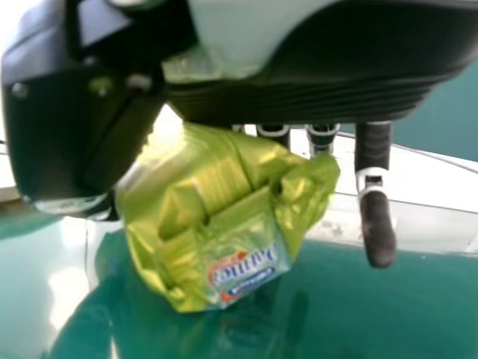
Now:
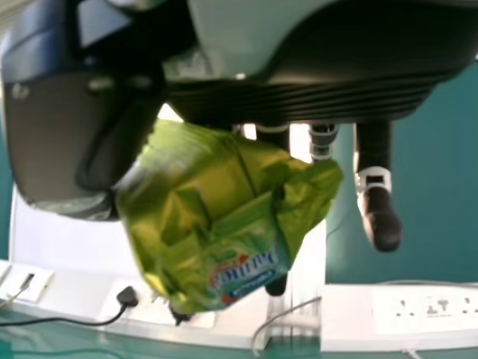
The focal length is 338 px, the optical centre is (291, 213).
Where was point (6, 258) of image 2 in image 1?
out of view
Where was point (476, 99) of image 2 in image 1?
out of view
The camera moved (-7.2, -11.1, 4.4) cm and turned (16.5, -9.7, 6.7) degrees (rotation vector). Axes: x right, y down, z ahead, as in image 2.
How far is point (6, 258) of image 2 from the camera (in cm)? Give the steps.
Match in image 1: out of view, so can't triangulate
Estimated depth ≈ 67.6 cm
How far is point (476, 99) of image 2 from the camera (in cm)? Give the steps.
Match in image 1: out of view, so can't triangulate
Estimated depth ≈ 59.7 cm
